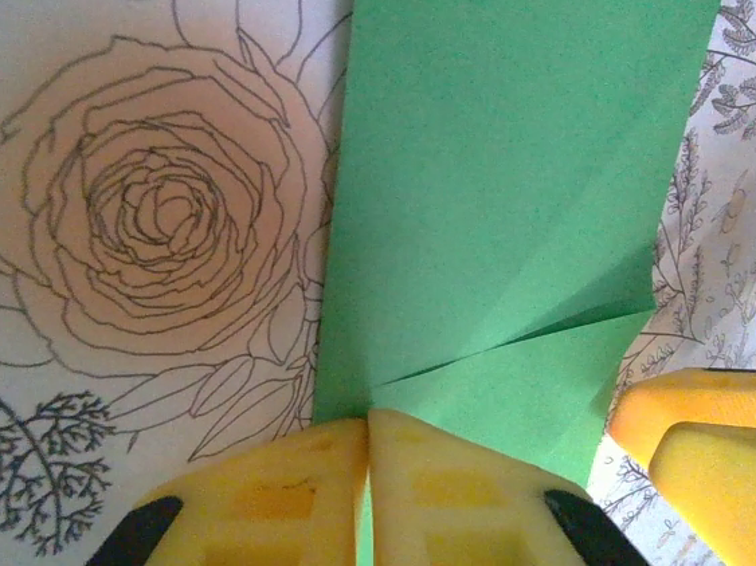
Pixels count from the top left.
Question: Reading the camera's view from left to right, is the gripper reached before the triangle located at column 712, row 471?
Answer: Yes.

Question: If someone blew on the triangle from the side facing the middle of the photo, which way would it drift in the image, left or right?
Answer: Right.

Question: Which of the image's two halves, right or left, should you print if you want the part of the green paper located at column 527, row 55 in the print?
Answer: Right.

